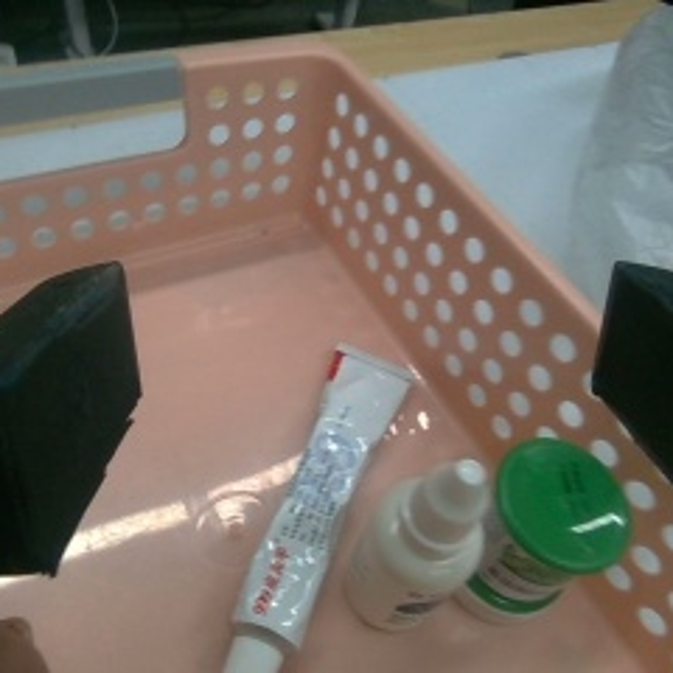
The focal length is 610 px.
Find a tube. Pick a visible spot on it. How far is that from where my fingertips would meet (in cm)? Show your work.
Where the fingertips would meet: pixel (364, 310), depth ≈ 10.8 cm
Tube: pixel (318, 497), depth ≈ 19.7 cm
Forward = object depth - fingertip depth = 19.7 - 10.8 = 8.9 cm
Right of the fingertips ≈ -1.1 cm
Down from the fingertips ≈ 5.7 cm
Straight-line distance = sqrt(forward^2 + right^2 + down^2) = sqrt(8.9^2 + (-1.1)^2 + 5.7^2) = 10.6 cm
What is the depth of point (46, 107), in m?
0.21
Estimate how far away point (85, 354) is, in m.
0.08
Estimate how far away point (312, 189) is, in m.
0.29
